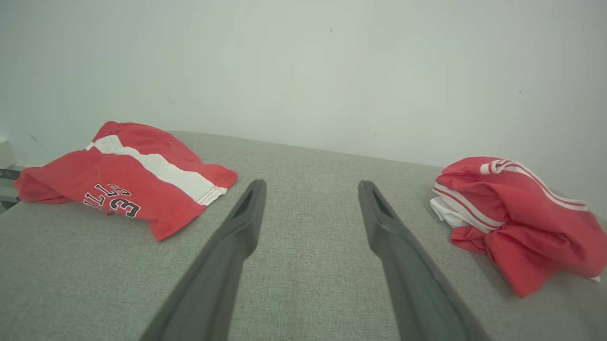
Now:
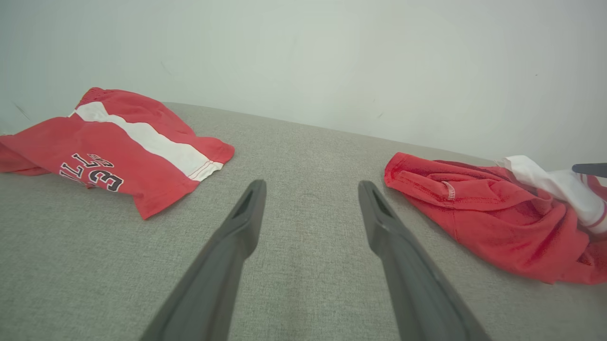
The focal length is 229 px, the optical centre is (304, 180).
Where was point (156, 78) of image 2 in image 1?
[163, 108]
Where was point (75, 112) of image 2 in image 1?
[93, 145]
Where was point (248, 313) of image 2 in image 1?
[251, 322]
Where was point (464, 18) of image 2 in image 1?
[445, 44]
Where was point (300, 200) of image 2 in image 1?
[297, 219]
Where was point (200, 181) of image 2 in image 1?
[207, 205]
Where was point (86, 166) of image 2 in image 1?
[107, 196]
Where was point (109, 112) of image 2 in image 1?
[123, 145]
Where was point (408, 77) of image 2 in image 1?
[397, 100]
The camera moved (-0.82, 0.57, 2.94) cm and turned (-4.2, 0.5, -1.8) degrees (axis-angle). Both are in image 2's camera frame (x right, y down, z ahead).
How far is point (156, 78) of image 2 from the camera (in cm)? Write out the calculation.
In image 1: (163, 108)
Lens distortion: small
Without the rotation = (163, 108) rotated by (4.2, -0.5, 1.8) degrees = (159, 84)
Shift in y = 84 − 78 = 6 px, too small to triangulate
Depth ≈ 58.2 cm
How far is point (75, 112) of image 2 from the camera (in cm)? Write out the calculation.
In image 1: (93, 145)
Lens distortion: too large to triangulate
Depth ≈ 27.9 cm
